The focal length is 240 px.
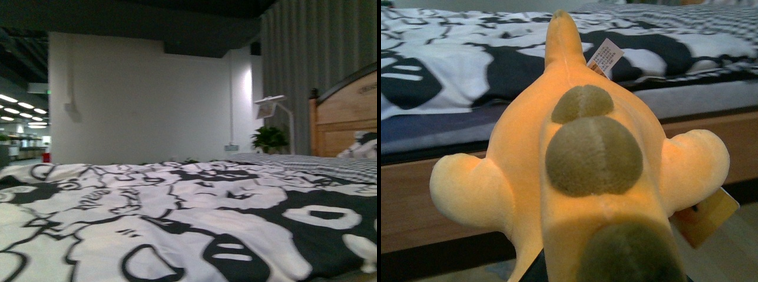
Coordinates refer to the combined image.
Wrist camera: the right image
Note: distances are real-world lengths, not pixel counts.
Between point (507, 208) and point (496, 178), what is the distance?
1.6cm

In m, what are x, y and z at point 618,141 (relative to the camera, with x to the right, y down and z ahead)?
(0.013, -0.001, 0.062)

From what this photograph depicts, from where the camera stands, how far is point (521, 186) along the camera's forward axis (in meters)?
0.116

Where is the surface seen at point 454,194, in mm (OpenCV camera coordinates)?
(-59, 26, 118)

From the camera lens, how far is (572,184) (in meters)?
0.060

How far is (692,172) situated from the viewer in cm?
13.0

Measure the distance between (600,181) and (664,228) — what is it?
0.071 ft

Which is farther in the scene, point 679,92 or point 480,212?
point 679,92

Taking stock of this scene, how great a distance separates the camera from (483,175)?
122 mm

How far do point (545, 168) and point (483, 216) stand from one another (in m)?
0.069

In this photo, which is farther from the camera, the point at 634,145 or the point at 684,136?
the point at 684,136

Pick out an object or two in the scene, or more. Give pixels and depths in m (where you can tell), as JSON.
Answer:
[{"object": "bed", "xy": [434, 206]}, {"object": "toy", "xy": [587, 152], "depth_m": 0.059}]

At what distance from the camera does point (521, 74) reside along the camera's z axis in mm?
283

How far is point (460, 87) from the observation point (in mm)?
266

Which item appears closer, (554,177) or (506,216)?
(554,177)

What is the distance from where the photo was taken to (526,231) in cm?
10.9

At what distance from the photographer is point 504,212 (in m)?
0.117
